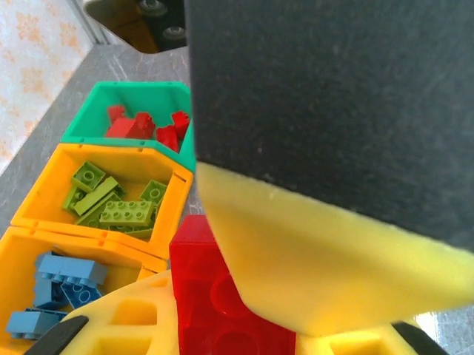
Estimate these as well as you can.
What is the true length of the blue lego at (58, 269), not its size in pixels, in cm? A rough figure will do.
7
Would a ruler show the lime green lego at (89, 175) as wider than 2 centimetres? Reply YES or NO.
YES
I'm about to grab the blue lego at (58, 269). How wide is it, in cm? A rough figure will do.
3
What distance separates the blue lego at (58, 269) from the camera, in cm? A rough figure will do.
32
